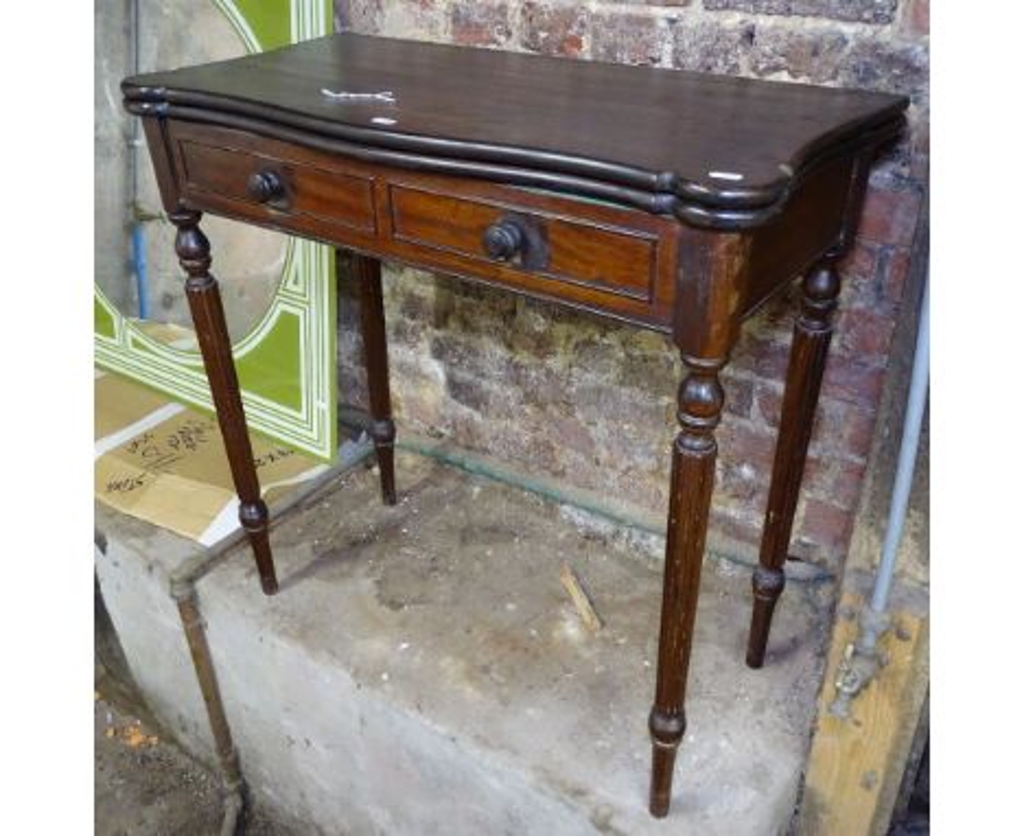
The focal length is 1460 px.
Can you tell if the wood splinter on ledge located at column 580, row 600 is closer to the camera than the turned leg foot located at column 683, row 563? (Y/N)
N
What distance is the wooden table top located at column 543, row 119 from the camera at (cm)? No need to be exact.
~172 centimetres
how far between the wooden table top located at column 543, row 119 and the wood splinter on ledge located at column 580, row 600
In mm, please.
~857 millimetres
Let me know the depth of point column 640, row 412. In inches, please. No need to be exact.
~92 inches
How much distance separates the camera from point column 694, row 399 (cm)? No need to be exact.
~160 centimetres
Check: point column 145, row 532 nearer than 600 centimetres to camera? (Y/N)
Y
